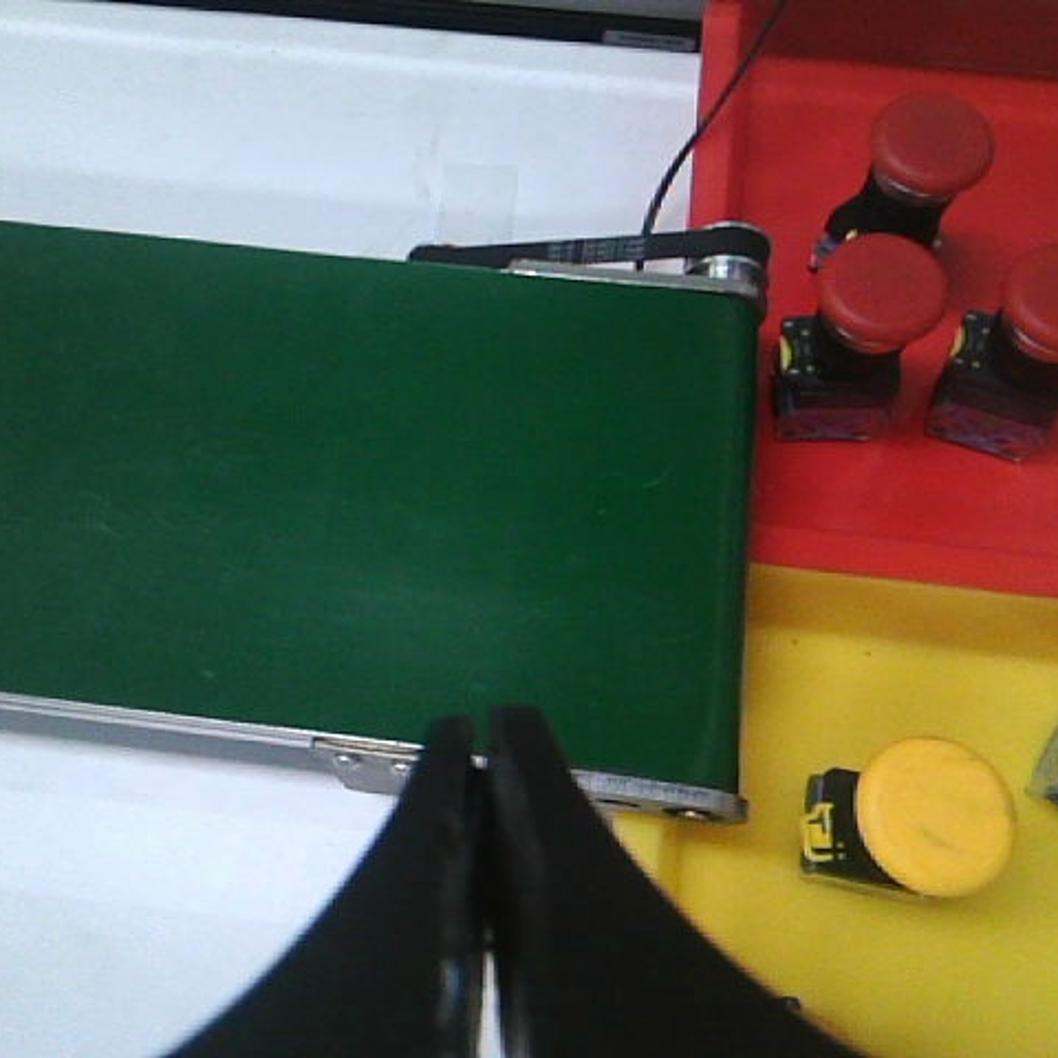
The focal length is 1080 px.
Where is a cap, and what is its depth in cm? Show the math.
Pixel: (935, 816)
Edge pixels: (934, 739), (934, 895)
Span in pixels = 895 − 739 = 156 px
Physical span ≈ 3.7 cm
Depth = focal length × physical span / span in pixels = 1080 × 3.7 / 156 = 25.6 cm
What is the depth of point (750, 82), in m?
0.450
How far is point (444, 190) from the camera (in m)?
0.437
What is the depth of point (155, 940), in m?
0.331
